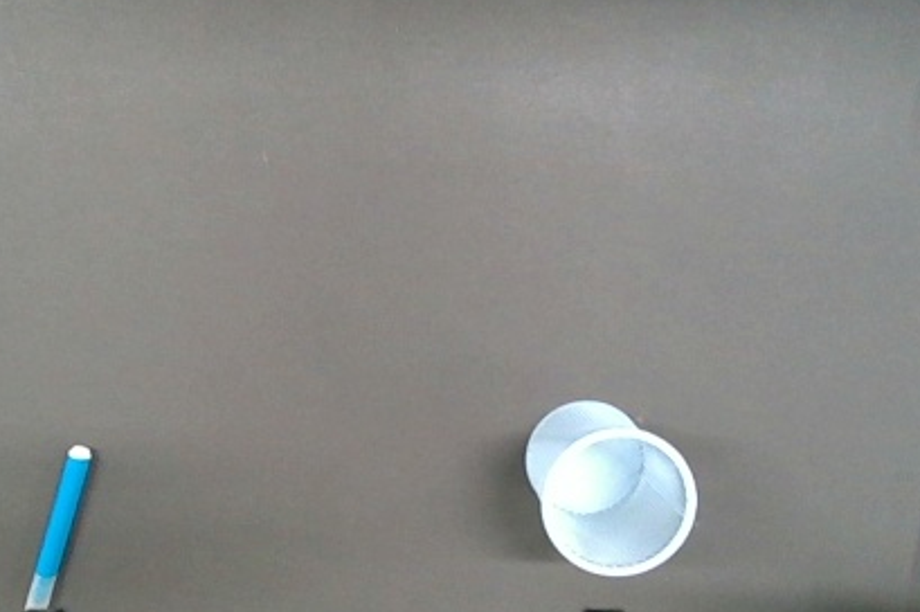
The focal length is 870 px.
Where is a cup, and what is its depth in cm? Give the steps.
Position in the image: (612, 487)
Opposite edges: (539, 423), (671, 555)
Apparent span = √((671 - 539)² + (555 - 423)²) = 187 px
Actual span ≈ 12.2 cm
Distance from the camera = focal length × actual span / apparent span = 870 × 12.2 / 187 = 56.8 cm
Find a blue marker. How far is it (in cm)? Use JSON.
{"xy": [77, 464], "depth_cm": 60.5}
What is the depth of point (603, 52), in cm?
56.0
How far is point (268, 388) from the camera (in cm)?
60.1
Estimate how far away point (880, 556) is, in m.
0.606
